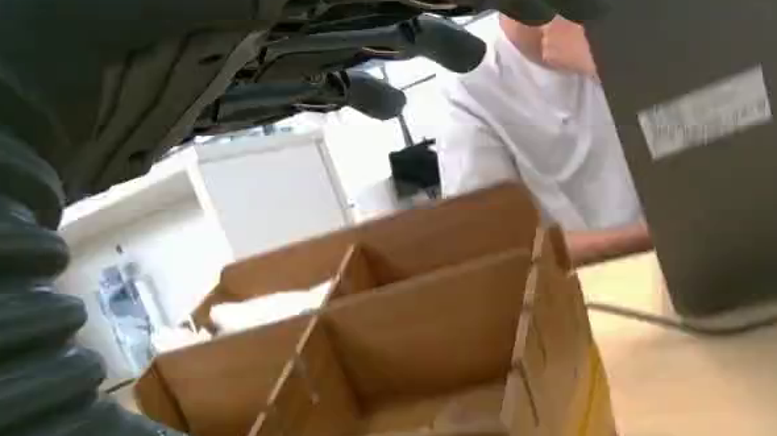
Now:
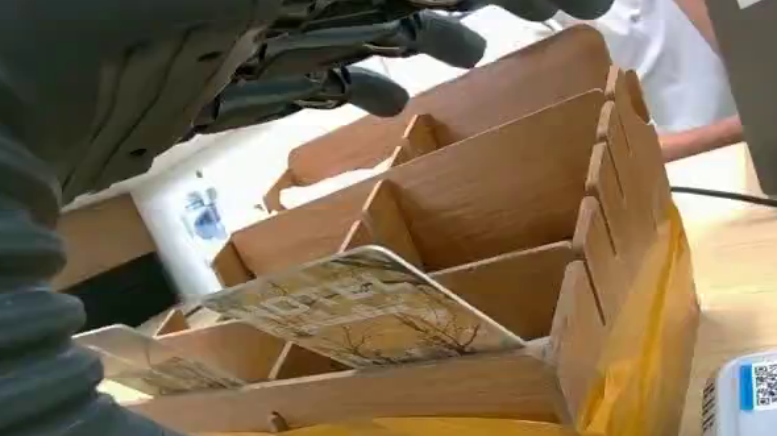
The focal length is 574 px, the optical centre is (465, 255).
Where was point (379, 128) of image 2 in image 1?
[316, 253]
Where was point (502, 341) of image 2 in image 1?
out of view
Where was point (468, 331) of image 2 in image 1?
out of view
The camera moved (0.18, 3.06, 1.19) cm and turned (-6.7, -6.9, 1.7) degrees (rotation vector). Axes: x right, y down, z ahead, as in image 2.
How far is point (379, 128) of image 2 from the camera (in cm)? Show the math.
In image 1: (316, 253)
Lens distortion: small
With the camera's turn undone = (316, 253) rotated by (6.7, 6.9, -1.7) degrees = (386, 190)
Parallax in y = 190 - 128 = 62 px
Pixels from centre = 190 - 255 = -65 px
Depth = (focal length * move down - pixels from centre * move ahead) / parallax = (574 * 3.06 - (-65) * 1.19) / 62 = (1756.44 - (-77.35)) / 62 = 1833.79 / 62 = 29.6 cm
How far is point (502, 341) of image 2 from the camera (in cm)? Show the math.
In image 1: out of view, so can't triangulate
Depth by eye ≈ 12.7 cm
